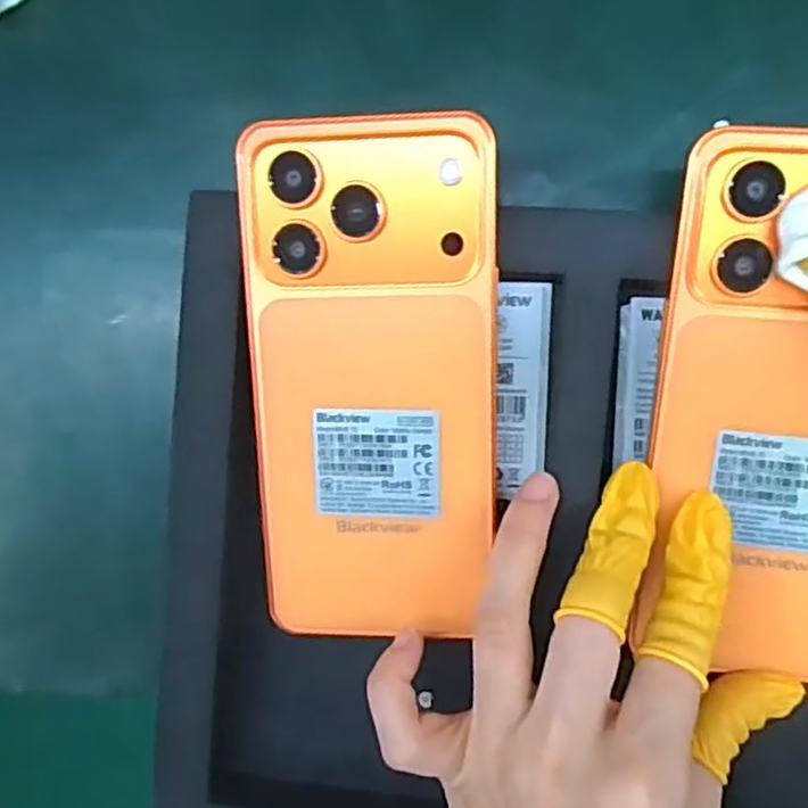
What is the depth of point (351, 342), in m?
0.231
